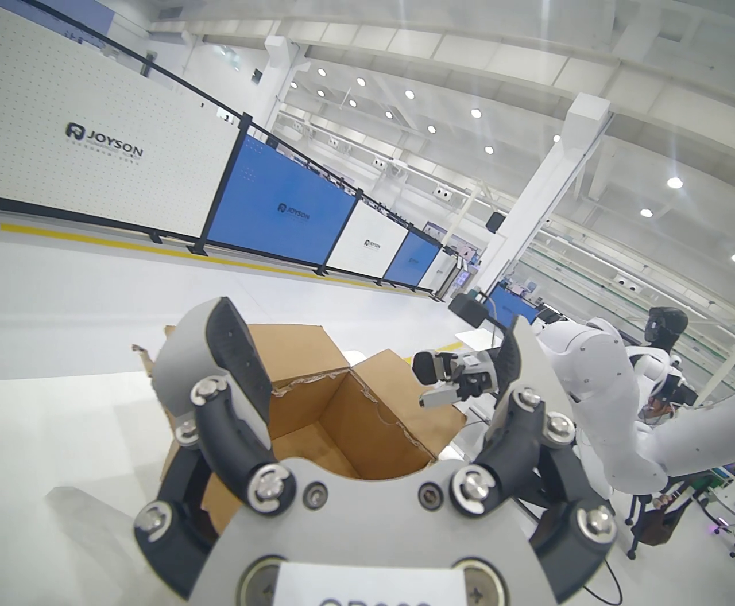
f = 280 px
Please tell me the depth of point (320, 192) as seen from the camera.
It's roughly 292.3 centimeters from the lens.
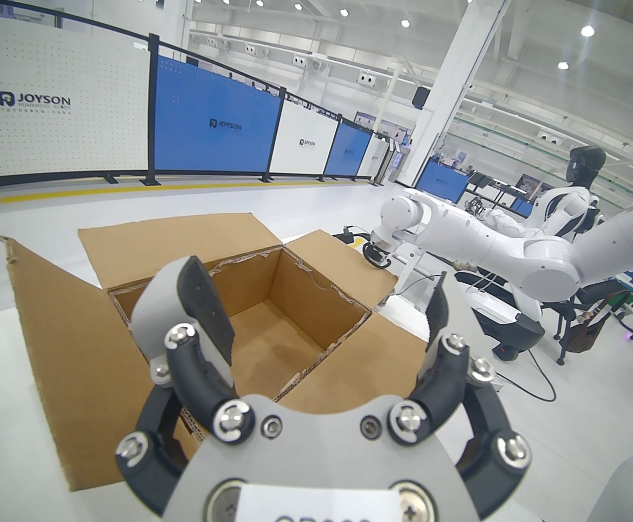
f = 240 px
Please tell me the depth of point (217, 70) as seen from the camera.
It's roughly 265.7 centimeters from the lens.
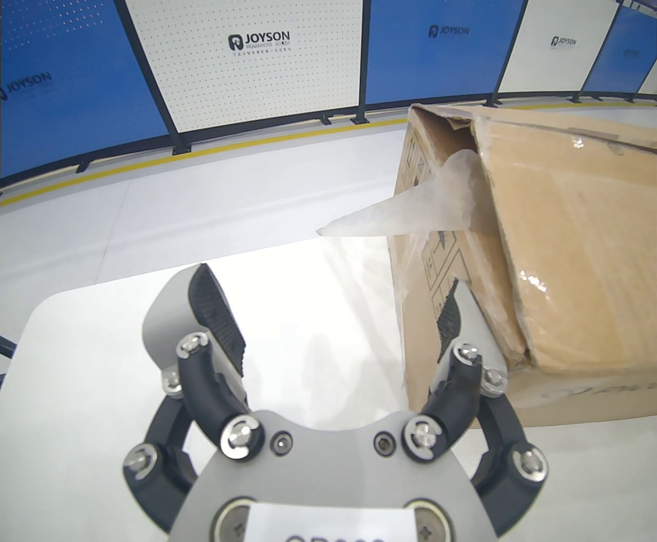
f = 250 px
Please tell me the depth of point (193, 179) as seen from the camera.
It's roughly 159.8 centimeters from the lens.
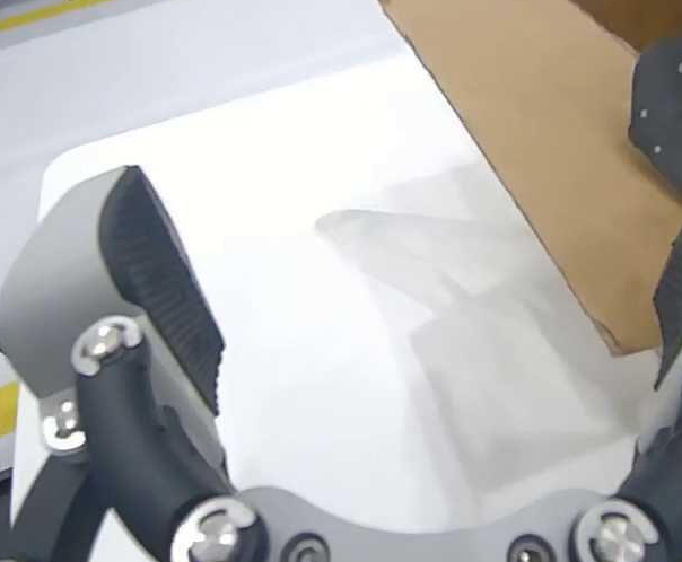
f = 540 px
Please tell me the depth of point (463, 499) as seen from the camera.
It's roughly 29.9 centimeters from the lens.
